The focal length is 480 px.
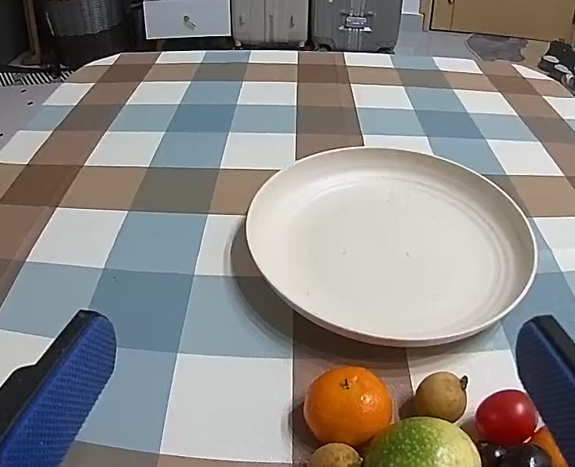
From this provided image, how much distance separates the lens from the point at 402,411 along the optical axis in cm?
24.2

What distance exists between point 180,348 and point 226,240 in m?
0.099

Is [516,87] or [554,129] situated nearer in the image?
[554,129]

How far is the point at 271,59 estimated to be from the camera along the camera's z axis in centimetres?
62.8

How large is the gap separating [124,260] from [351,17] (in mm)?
1627

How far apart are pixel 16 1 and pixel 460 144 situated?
211.4 cm

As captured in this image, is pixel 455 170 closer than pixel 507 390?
No

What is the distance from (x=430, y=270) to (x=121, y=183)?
0.264 metres

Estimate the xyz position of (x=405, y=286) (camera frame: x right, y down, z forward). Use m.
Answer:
(0.076, 0.035, 0.310)

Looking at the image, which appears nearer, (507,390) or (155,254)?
(507,390)

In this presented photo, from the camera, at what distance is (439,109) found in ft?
1.710

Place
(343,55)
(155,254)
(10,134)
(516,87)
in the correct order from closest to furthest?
(155,254), (516,87), (343,55), (10,134)

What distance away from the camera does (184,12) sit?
1699mm

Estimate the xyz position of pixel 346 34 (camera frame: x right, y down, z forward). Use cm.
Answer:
(22.1, -75.7, 172.5)

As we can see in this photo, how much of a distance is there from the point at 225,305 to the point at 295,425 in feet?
0.305

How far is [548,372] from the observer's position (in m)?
0.094

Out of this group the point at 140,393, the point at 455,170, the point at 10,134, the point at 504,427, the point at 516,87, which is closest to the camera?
the point at 504,427

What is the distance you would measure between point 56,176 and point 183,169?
0.121 metres

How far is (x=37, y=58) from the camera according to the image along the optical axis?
6.048 feet

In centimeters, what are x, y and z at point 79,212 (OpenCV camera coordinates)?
(-16.9, -1.4, 36.8)

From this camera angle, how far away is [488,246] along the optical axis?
33.6cm

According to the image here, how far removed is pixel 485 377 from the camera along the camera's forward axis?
256 mm

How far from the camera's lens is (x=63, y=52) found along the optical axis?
177.1 cm
